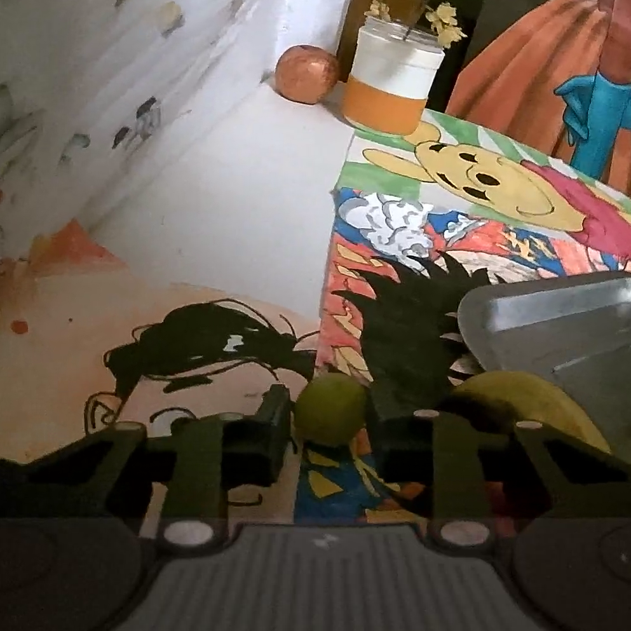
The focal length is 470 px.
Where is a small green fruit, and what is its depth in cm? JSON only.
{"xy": [330, 402], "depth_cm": 15.7}
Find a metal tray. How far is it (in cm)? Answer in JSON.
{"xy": [606, 339], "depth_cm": 25.6}
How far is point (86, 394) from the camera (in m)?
0.152
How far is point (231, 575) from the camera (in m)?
0.050
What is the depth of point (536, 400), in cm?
15.9
